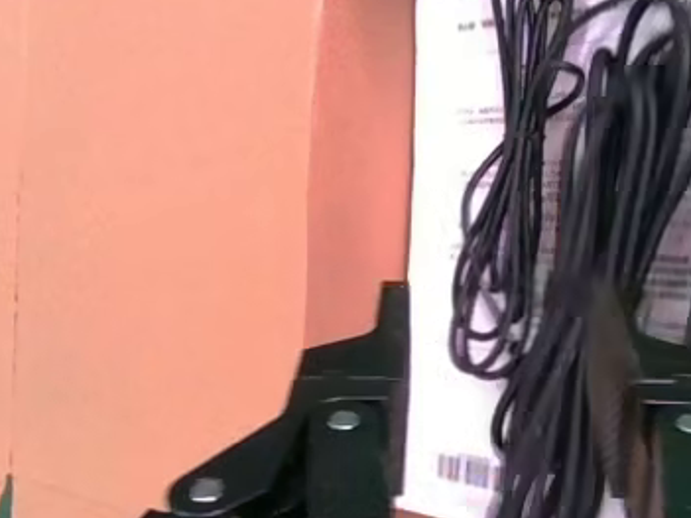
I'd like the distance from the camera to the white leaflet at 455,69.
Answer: Roughly 29.6 cm
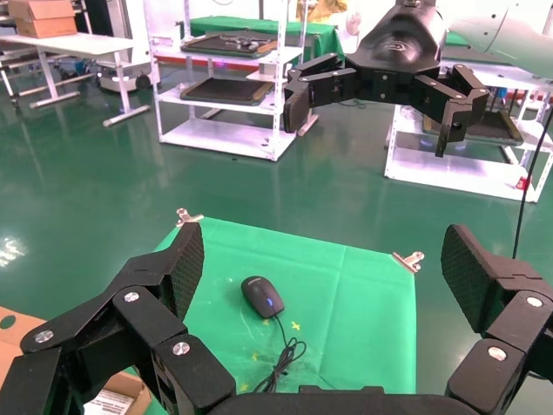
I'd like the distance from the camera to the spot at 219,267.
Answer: Roughly 80.2 cm
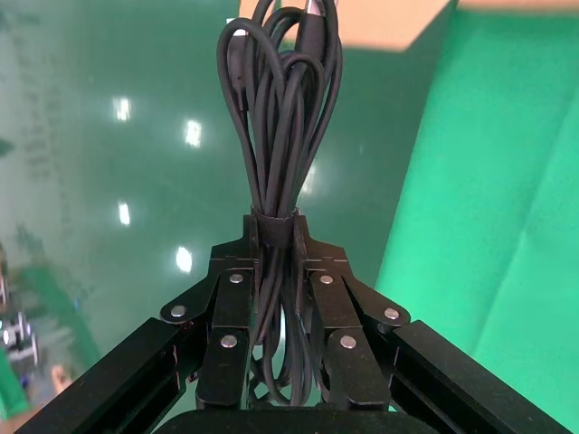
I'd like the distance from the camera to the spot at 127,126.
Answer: Roughly 80.1 cm
